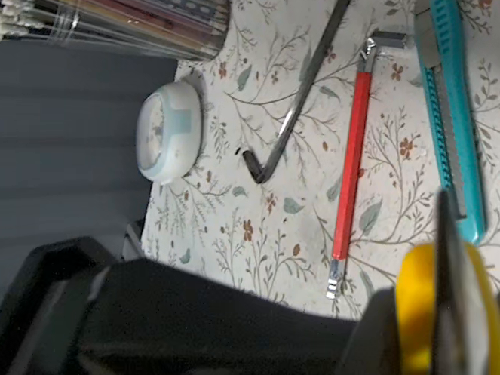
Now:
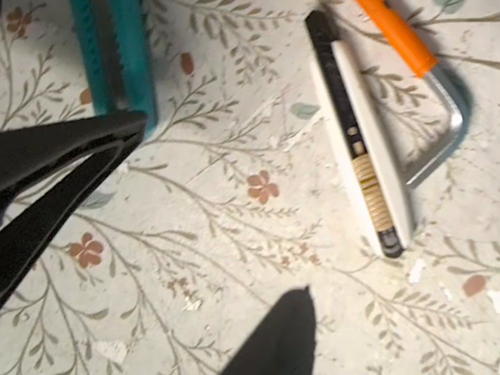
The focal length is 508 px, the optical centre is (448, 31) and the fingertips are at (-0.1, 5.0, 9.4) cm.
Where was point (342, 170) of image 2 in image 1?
out of view
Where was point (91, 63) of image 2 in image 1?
[444, 179]
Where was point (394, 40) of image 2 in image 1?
out of view
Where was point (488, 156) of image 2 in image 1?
out of view
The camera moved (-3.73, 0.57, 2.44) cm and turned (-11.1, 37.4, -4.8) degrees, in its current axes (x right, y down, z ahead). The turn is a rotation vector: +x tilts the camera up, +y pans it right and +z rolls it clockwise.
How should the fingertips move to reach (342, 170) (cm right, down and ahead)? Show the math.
In image 1: out of view, so can't triangulate
Estimated depth ≈ 21.8 cm
Right of the camera ≈ -4.6 cm
Down from the camera ≈ 5.6 cm
From the fingertips = (right, down, depth) - fingertips = (-4.6, 5.6, 21.8) - (-0.1, 5.0, 9.4) = (-4.5, 0.6, 12.4) cm
Between the fingers? no
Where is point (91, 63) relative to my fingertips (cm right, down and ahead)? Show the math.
In image 1: (444, 179)
Lens distortion: small
With the camera's turn undone = (444, 179) rotated by (11.1, -37.4, 4.8) degrees = (49, 81)
Disparity in x = 49 - 91 = -42 px
Pixels from centre = 49 - 448 = -399 px
Depth = (focal length * move right - pixels from centre * move ahead) / disparity = (508 * (-3.73) - (-399) * 2.44) / (-42) = (-1894.84 - (-973.56)) / (-42) = -921.28 / (-42) = 21.9 cm
Right of the camera = (x - centre x) * depth / focal length = (91 - 448) * 21.9 / 508 = -15.4 cm
Down from the camera = (y - centre y) * depth / focal length = (63 - 31) * 21.9 / 508 = 1.4 cm
From the fingertips = (right, down, depth) - fingertips = (-15.4, 1.4, 21.9) - (-0.1, 5.0, 9.4) = (-15.3, -3.6, 12.5) cm
Between the fingers? no
